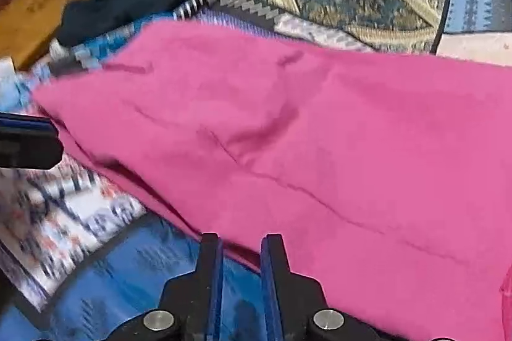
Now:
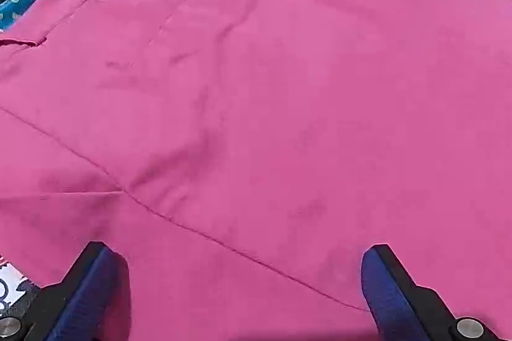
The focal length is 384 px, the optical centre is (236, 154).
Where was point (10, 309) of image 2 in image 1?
[134, 217]
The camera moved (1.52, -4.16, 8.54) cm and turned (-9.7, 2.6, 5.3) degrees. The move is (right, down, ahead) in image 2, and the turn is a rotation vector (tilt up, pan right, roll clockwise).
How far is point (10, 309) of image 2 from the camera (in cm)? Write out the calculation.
Same point in image 1: (134, 217)
Lens distortion: too large to triangulate
Depth by eye ≈ 9.3 cm
